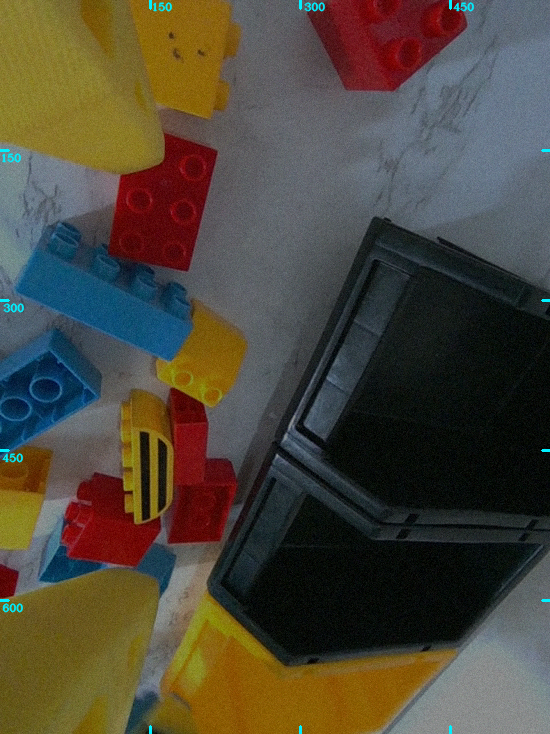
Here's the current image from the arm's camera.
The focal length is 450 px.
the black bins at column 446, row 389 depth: 0.285 m
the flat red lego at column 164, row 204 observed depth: 0.166 m
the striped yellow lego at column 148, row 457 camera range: 0.212 m
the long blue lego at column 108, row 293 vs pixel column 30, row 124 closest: Pixel column 30, row 124
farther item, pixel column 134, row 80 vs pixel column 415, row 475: Pixel column 415, row 475
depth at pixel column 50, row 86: 0.069 m
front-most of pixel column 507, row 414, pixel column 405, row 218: Pixel column 405, row 218
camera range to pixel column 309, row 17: 0.165 m
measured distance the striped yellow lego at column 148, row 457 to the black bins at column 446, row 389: 0.186 m
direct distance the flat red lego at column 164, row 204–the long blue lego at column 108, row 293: 0.039 m
